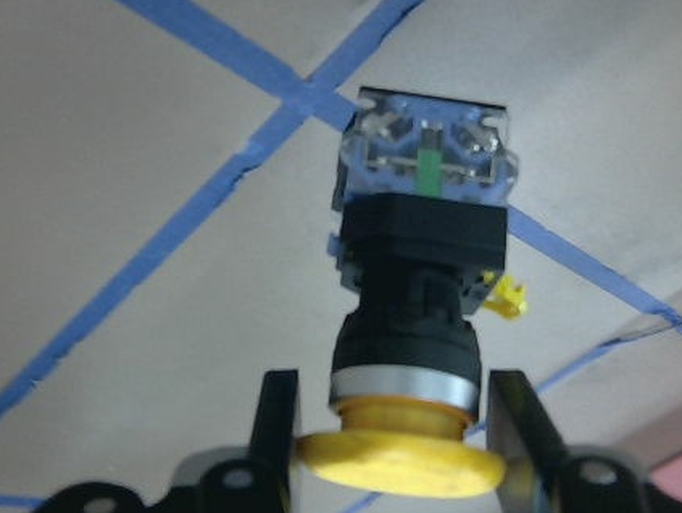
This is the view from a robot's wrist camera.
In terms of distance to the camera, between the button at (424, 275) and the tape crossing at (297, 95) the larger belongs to the tape crossing.
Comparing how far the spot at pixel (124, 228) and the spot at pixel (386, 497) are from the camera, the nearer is the spot at pixel (124, 228).
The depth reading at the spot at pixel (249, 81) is 7.9 in.
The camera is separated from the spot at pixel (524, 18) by 8.2 in.
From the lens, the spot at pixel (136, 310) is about 10.3 in away.
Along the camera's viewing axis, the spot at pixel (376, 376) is 5.5 in out.
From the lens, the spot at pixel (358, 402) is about 5.6 in away.
